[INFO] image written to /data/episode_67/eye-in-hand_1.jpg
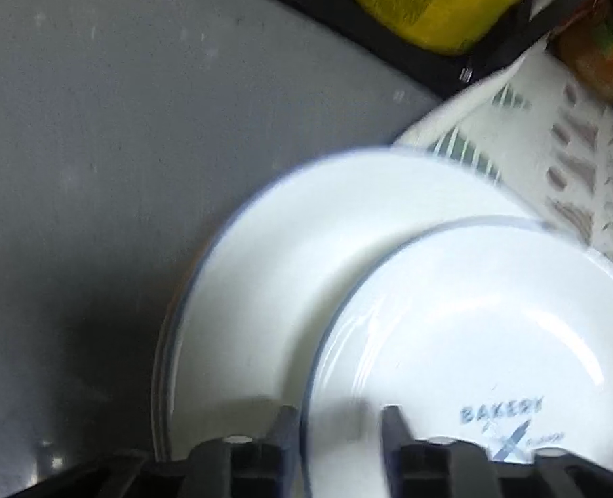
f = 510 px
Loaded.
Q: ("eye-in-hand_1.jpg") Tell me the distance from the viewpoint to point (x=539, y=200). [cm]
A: 28.7
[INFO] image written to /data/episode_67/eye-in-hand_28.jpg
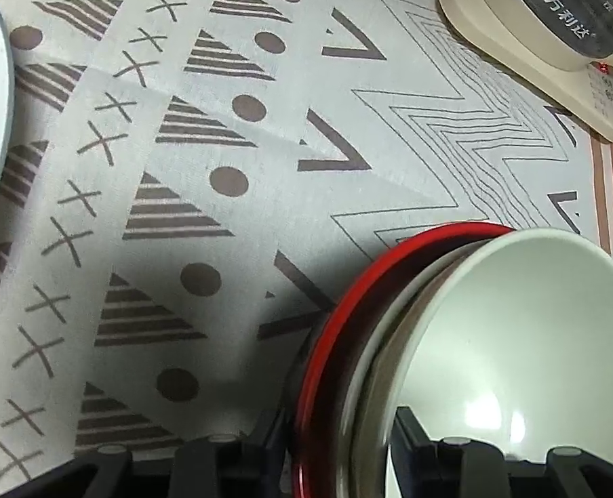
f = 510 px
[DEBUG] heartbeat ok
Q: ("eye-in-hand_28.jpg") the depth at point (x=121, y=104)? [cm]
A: 21.5
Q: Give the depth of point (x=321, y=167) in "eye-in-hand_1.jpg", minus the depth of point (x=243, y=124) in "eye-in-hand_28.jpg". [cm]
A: -6.4
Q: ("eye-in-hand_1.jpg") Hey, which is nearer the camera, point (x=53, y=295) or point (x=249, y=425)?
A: point (x=249, y=425)
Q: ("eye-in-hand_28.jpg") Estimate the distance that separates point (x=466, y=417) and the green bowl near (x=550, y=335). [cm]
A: 5.1
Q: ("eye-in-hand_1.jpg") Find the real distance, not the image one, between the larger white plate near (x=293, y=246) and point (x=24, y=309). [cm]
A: 10.9
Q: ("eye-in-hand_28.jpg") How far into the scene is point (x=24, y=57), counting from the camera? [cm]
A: 20.0
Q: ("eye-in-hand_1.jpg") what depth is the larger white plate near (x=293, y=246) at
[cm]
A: 16.8
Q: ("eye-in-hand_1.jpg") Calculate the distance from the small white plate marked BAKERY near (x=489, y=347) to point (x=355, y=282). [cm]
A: 6.0
